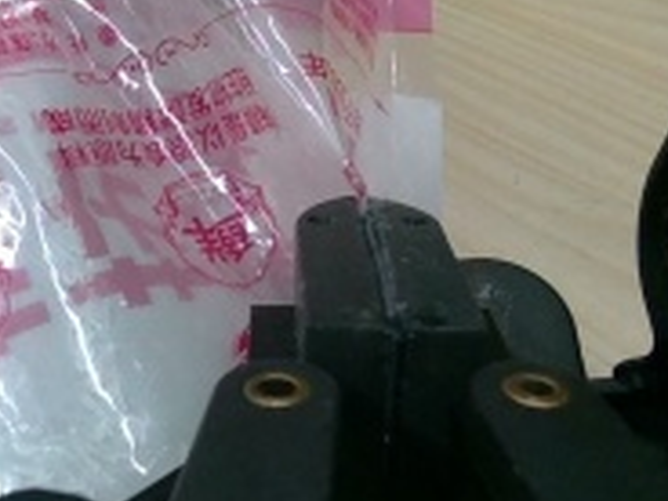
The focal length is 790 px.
[INFO] the surface at x=510, y=168 depth (from camera): 272 millimetres.
[INFO] the surface at x=604, y=270 z-depth: 245 millimetres.
[INFO] Distance (the surface at x=368, y=401, the bag near x=16, y=143): 76 millimetres.
[INFO] line length the surface at x=604, y=270 to the surface at x=546, y=172: 41 millimetres.
[INFO] the bag near x=16, y=143 depth from viewpoint: 123 millimetres.
